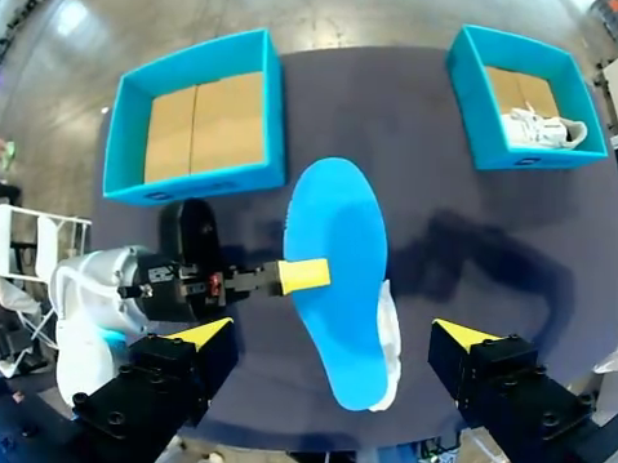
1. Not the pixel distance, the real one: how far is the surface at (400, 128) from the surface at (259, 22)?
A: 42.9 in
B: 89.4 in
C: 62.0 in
C
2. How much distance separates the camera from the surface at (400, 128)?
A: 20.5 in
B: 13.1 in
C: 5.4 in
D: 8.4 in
A
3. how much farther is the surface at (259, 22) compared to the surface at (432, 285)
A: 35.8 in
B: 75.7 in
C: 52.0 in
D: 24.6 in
A
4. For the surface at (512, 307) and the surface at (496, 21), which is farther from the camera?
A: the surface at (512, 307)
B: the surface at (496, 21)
B
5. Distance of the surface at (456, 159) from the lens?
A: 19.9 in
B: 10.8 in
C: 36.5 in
A
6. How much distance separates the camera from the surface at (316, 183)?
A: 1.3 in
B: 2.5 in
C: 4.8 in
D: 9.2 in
D
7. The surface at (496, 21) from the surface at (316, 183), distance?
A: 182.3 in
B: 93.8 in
B
